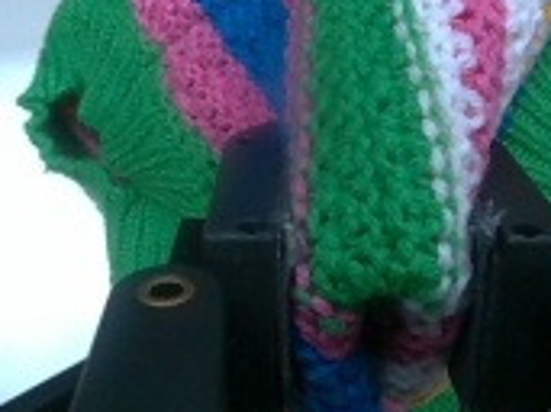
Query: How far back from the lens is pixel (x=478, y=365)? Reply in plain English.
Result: About 8.0 cm.
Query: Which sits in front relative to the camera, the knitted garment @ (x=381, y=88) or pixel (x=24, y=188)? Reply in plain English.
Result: The knitted garment @ (x=381, y=88) sits closer.
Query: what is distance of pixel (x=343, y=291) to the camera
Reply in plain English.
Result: It's roughly 7.7 cm from the lens.
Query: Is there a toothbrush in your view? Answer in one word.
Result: No
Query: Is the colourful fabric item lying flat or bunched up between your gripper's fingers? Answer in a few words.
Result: Bunched up between the fingers
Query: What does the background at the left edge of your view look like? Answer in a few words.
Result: Bright, plain white
